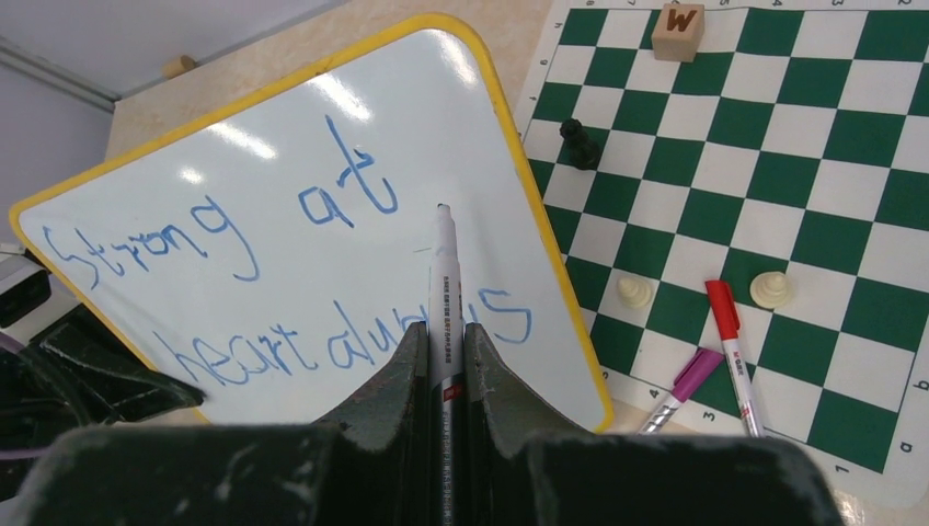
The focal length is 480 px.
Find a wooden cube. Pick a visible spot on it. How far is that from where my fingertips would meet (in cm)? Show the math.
Where the fingertips would meet: pixel (452, 331), depth ≈ 14.9 cm
Wooden cube: pixel (675, 35), depth ≈ 35.5 cm
Ahead = object depth - fingertip depth = 35.5 - 14.9 = 20.6 cm
Right of the fingertips ≈ 16.3 cm
Down from the fingertips ≈ -19.5 cm
Total distance = √(ahead² + right² + down²) = √(20.6² + 16.3² + (-19.5)²) = 32.7 cm
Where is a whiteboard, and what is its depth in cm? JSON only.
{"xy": [282, 219], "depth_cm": 27.7}
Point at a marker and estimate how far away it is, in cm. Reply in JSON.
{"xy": [718, 287], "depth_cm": 32.3}
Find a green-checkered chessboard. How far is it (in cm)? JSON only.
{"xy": [759, 178], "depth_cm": 33.5}
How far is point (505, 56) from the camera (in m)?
0.457
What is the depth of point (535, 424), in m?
0.071
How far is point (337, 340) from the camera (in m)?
0.323
